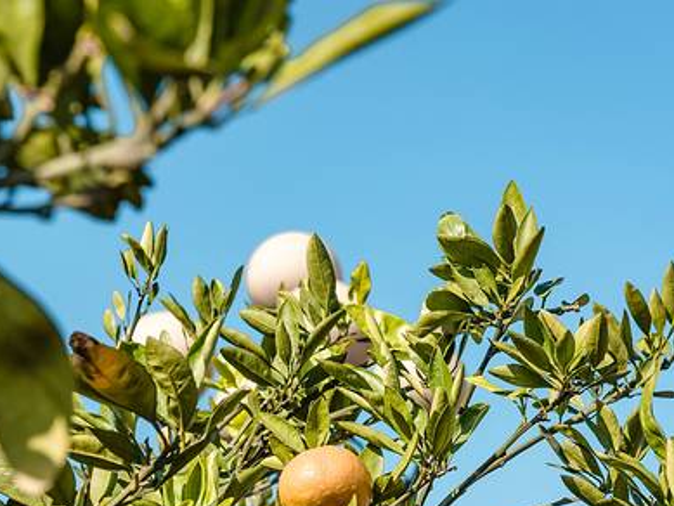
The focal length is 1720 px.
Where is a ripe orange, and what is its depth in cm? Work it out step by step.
Location: (323, 486)
Edges: (281, 503), (364, 468)
Size in pixels = √((364 - 281)² + (503 - 468)²) = 90 px
True size ≈ 6.0 cm
Depth = focal length × true size / size in pixels = 1720 × 6.0 / 90 = 114.7 cm
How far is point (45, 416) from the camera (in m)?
0.666
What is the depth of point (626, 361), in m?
1.294
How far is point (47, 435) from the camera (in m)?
0.663
